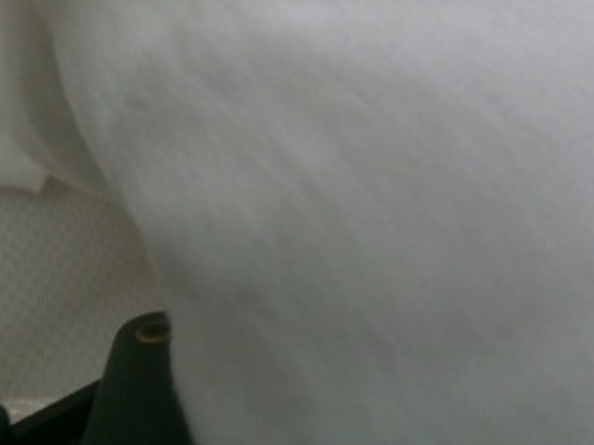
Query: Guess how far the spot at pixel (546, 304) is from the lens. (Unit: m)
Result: 0.058 metres
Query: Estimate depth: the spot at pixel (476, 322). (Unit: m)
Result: 0.058 metres
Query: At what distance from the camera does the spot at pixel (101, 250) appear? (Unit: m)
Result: 0.177 metres
